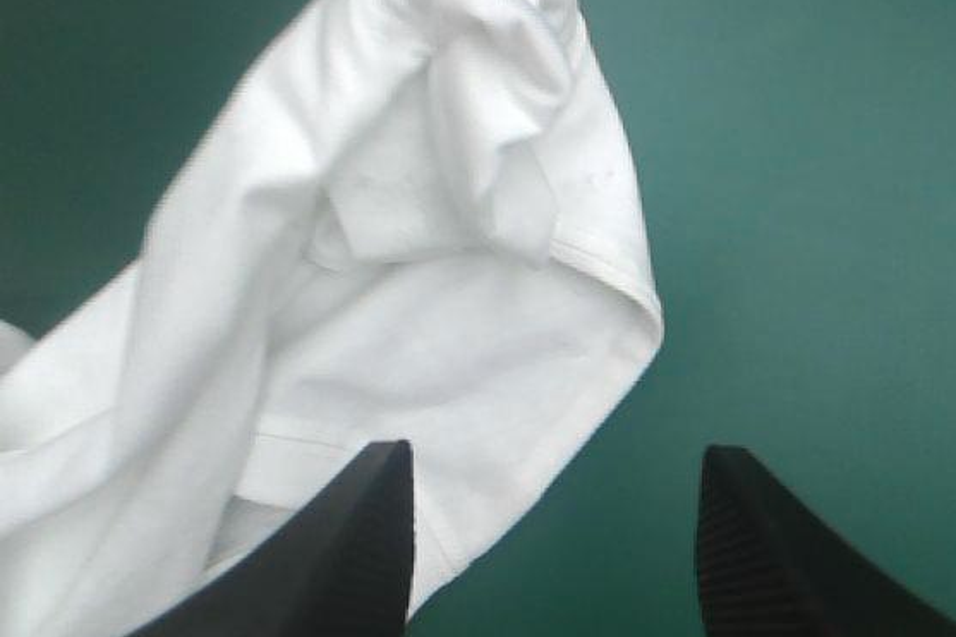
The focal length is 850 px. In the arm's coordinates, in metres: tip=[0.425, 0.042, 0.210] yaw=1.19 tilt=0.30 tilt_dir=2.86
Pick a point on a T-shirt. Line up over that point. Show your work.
T-shirt: at (428, 217)
Where the gripper would land: (564, 368)
Gap right in the picture ≈ -0.034 m
Gap up in the picture ≈ 0.041 m
Picture right, in the arm's axes = (cos(yaw), sin(yaw)) = (cos(1.19), sin(1.19)) = (0.372, 0.928)
Picture up, in the arm's axes = (-sin(yaw), cos(yaw)) = (-0.928, 0.372)
Move = gap right · picture right + gap up · picture up = -0.034 · (0.372, 0.928) + 0.041 · (-0.928, 0.372) = (-0.051, -0.016) m
Goal = tip + move = (0.425, 0.042) + (-0.051, -0.016) = (0.374, 0.026) m
Distance to move = √((-0.051)² + (-0.016)²) = 0.053 m
Lined up already (within 0.02 m)? 0.053 ≥ 0.02, so no
